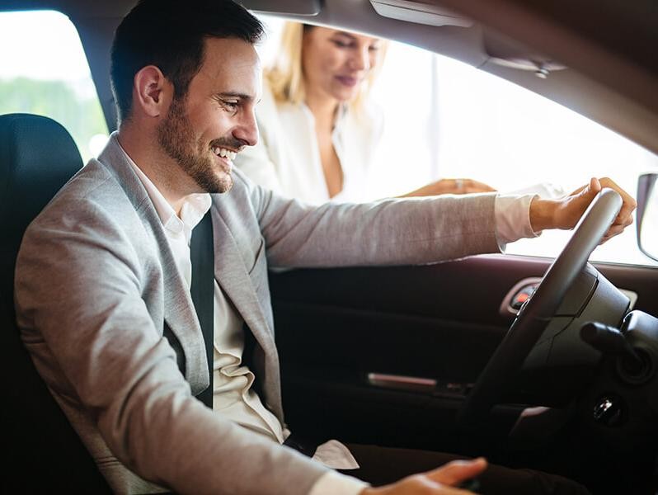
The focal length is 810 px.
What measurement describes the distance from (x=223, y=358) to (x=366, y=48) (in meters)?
1.27

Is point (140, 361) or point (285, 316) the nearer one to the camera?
point (140, 361)

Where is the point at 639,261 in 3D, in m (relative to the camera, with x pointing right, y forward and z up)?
(0.64, 1.69, -0.03)

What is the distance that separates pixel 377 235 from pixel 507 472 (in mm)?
518

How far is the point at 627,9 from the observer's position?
0.83m

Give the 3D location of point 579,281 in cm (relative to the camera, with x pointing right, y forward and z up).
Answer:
(39, 127, -5)

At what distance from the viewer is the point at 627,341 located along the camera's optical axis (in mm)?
1244

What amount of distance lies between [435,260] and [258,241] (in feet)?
1.17

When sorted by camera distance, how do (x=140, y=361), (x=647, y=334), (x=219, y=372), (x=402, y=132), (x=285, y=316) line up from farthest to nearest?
1. (x=402, y=132)
2. (x=285, y=316)
3. (x=219, y=372)
4. (x=647, y=334)
5. (x=140, y=361)

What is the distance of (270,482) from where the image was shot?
0.88m

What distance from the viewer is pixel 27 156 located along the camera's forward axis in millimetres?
1283

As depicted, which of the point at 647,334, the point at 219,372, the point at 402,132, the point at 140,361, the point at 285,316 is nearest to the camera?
the point at 140,361

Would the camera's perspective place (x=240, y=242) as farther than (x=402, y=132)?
No

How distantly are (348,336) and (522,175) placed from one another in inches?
42.1

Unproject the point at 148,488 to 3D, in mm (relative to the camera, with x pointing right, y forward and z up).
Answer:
(-276, 1243, -368)

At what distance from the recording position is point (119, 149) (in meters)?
1.34

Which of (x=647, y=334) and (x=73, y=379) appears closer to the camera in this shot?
(x=73, y=379)

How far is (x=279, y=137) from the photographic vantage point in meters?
2.35

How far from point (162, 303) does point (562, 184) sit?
3.73ft

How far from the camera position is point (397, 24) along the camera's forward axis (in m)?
1.38

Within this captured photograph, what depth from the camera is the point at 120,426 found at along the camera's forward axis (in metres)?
0.98

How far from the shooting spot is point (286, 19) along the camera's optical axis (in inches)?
59.6

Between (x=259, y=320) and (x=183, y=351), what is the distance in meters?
0.23
